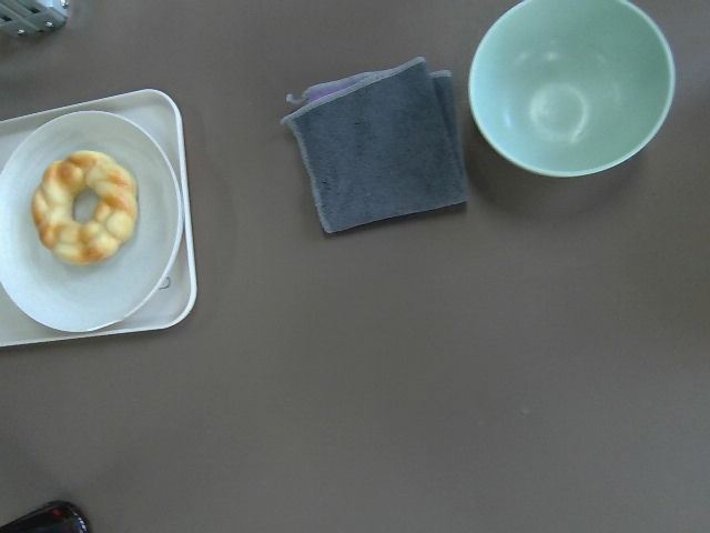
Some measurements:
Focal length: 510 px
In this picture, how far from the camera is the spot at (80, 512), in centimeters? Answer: 46.7 centimeters, roughly.
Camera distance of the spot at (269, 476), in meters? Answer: It's roughly 0.434 meters from the lens.
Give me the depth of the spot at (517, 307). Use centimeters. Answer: Maybe 40.2 centimeters.
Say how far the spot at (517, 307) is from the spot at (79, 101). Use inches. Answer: It comes to 17.8 inches.
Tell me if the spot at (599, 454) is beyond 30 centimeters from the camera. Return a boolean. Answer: true
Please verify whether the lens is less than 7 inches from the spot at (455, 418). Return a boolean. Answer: false
